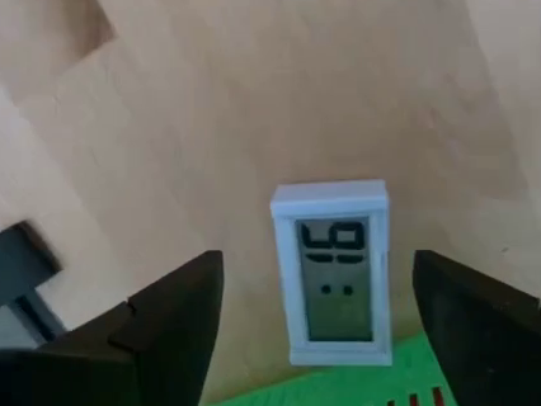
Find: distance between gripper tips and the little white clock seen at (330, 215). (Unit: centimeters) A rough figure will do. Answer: approx. 2 centimeters
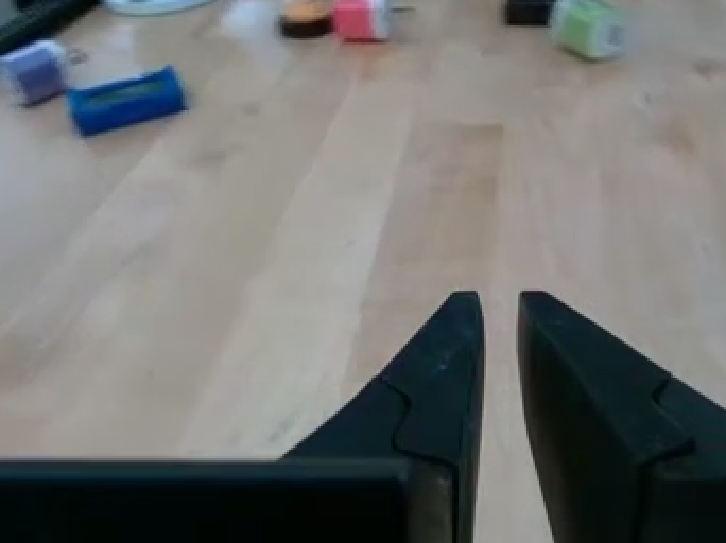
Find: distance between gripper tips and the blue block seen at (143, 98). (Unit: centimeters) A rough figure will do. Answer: approx. 34 centimeters
